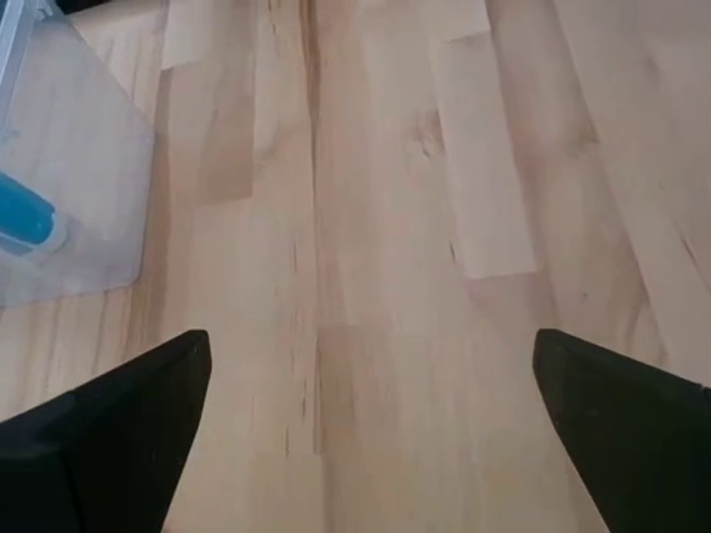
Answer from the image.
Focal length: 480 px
The distance from the camera to pixel (422, 289) is 11.5 inches.
The distance from the camera to pixel (445, 344) is 10.9 inches.
The distance from the camera to pixel (465, 59) is 13.8 inches.
The distance from the camera to pixel (271, 119) is 14.6 inches.
The distance from the camera to pixel (523, 351) is 10.5 inches.
The distance from the camera to pixel (605, 88) is 12.5 inches.
